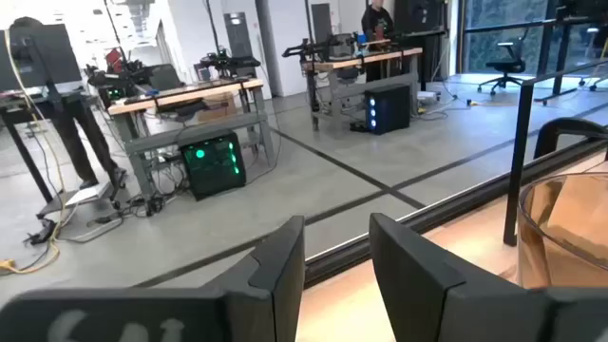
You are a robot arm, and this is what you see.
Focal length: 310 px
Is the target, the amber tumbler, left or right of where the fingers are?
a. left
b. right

b. right

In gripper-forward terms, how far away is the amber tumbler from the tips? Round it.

3 inches

